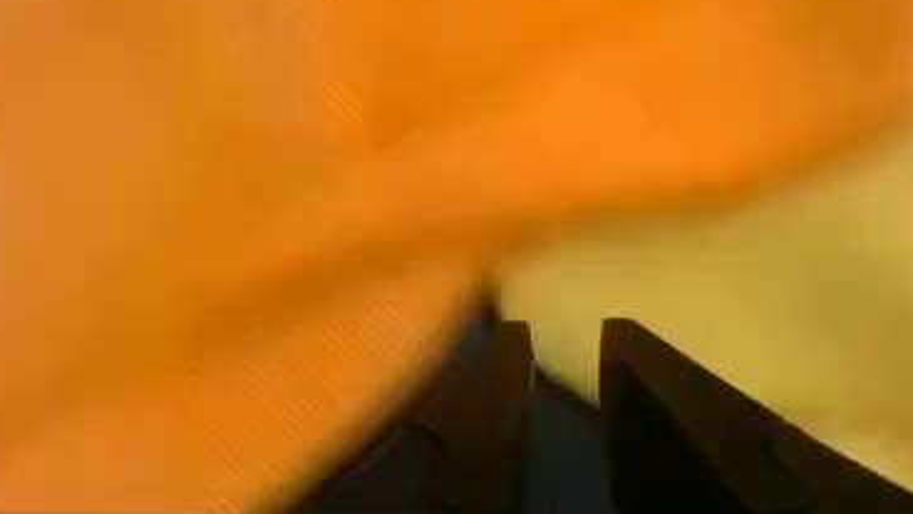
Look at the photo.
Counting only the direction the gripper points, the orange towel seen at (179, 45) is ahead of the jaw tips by 9 centimeters.
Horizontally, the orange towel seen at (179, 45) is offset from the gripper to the left.
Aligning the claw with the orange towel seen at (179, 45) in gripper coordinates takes 8 centimeters left and 3 centimeters up.
